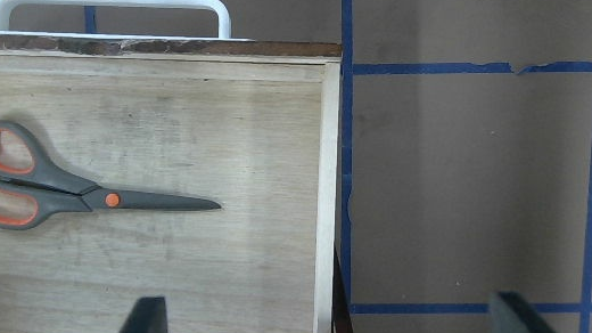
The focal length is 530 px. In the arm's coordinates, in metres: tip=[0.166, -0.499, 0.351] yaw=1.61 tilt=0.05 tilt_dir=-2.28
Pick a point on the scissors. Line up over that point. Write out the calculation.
Scissors: at (33, 189)
Going straight down, the gripper lands at: (313, 169)
Gap right in the image ≈ -0.211 m
Gap up in the image ≈ -0.011 m
Image right, in the arm's axes = (cos(yaw), sin(yaw)) = (cos(1.61), sin(1.61)) = (-0.039, 0.999)
Image up, in the arm's axes = (-sin(yaw), cos(yaw)) = (-0.999, -0.039)
Move = gap right * image right + gap up * image up = -0.211 * (-0.039, 0.999) + (-0.011) * (-0.999, -0.039) = (0.019, -0.210) m
New position = tip + move = (0.166, -0.499) + (0.019, -0.210) = (0.185, -0.709) m
Length of the move = sqrt(0.019^2 + (-0.210)^2) = 0.211 m
Lined up already (within 0.02 m)? 0.211 >= 0.02, so no
